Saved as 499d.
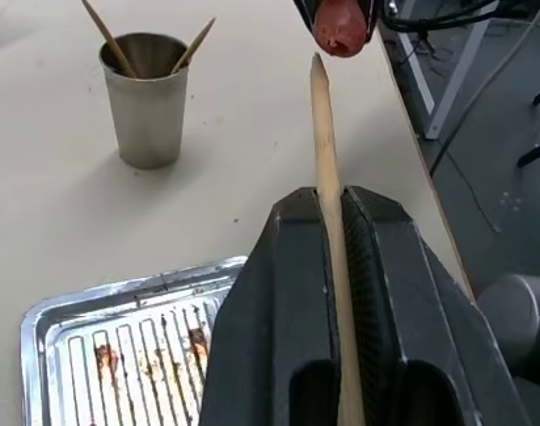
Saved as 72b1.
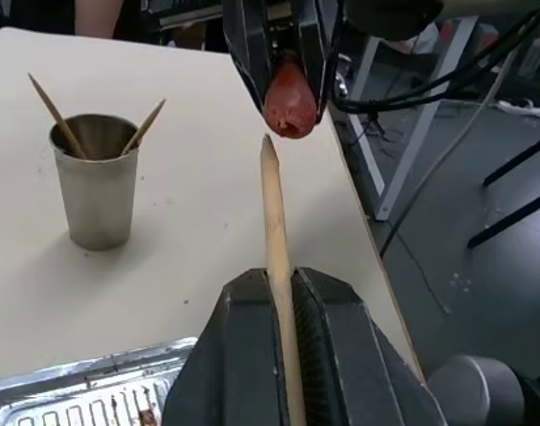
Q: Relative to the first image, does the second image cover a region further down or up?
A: up
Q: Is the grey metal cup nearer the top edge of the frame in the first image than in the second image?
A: yes
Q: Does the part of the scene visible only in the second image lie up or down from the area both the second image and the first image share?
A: up
